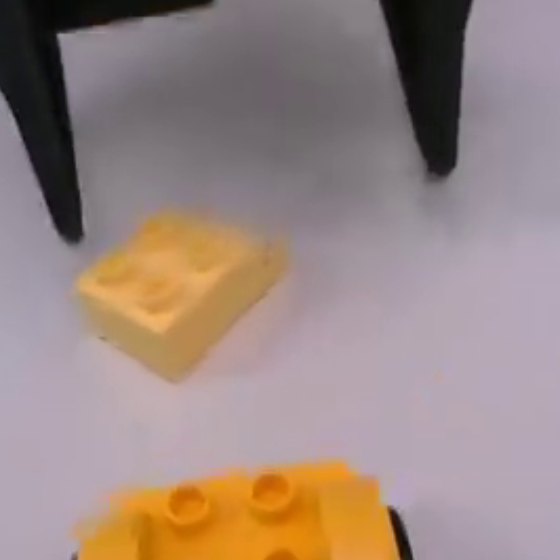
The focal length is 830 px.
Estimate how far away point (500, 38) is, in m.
0.284
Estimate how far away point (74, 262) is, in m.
0.245
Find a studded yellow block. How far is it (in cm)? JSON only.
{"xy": [173, 287], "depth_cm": 20.2}
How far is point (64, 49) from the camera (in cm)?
33.7
